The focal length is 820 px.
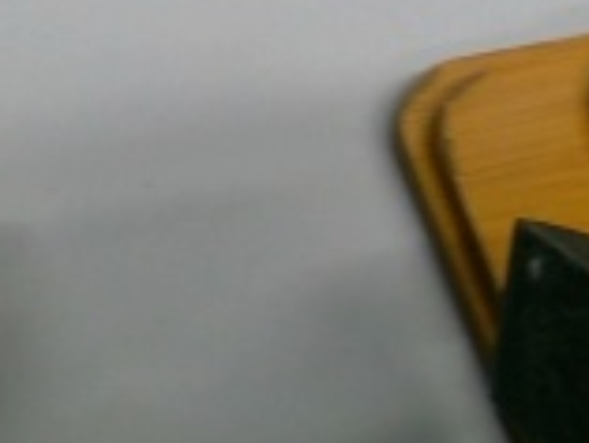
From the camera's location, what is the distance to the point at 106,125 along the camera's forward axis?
12.3 cm

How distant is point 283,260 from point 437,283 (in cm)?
2.3

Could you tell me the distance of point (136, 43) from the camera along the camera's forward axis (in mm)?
130

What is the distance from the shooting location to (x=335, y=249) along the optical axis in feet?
0.406

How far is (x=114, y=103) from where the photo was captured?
12.5 cm

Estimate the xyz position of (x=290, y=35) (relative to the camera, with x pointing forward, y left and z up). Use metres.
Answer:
(0.136, 0.001, 0.031)

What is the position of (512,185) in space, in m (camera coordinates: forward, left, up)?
(0.124, -0.031, 0.005)

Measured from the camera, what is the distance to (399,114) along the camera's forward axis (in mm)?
130

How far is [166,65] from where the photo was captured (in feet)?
0.425

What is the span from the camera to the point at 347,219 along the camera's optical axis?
0.126 meters

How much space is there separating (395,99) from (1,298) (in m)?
0.070

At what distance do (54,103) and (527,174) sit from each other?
0.235 ft

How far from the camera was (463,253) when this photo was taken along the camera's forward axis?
122 millimetres

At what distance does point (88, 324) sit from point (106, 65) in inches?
1.67

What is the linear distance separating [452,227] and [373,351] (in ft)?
0.070

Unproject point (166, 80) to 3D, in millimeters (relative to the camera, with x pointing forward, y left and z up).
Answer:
(129, 21, 22)

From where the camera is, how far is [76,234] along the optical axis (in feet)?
0.381
